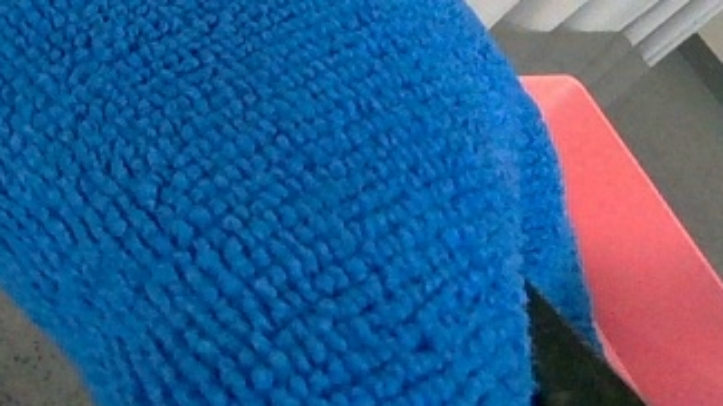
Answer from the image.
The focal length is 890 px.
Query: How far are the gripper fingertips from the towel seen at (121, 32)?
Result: 0.042 m
